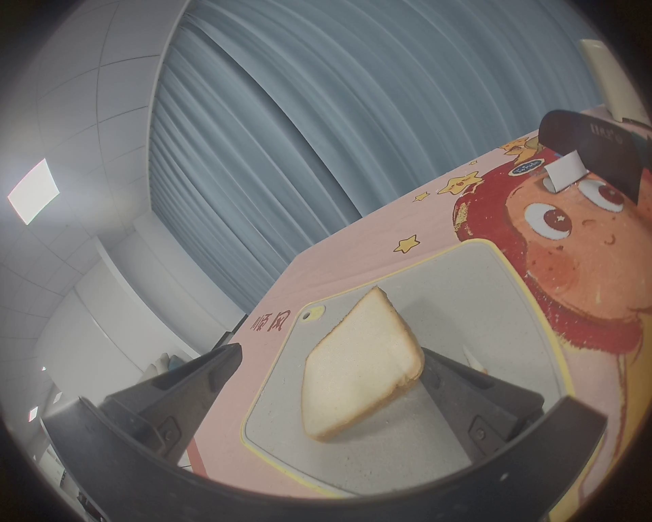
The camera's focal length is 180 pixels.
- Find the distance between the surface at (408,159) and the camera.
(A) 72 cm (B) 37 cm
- A
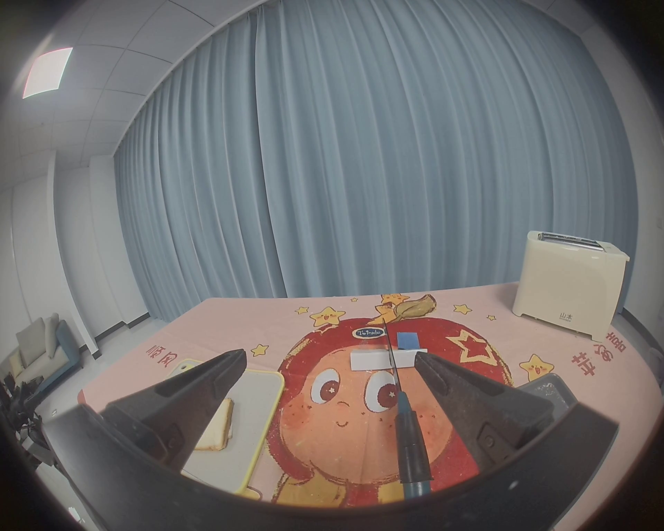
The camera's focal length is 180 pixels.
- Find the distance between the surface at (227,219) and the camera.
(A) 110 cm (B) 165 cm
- A
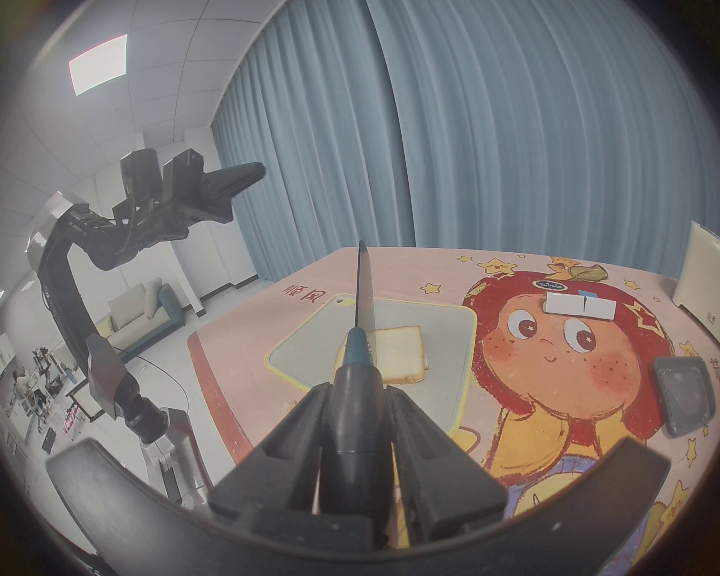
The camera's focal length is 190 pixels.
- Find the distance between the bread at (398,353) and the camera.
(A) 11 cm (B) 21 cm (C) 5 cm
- B
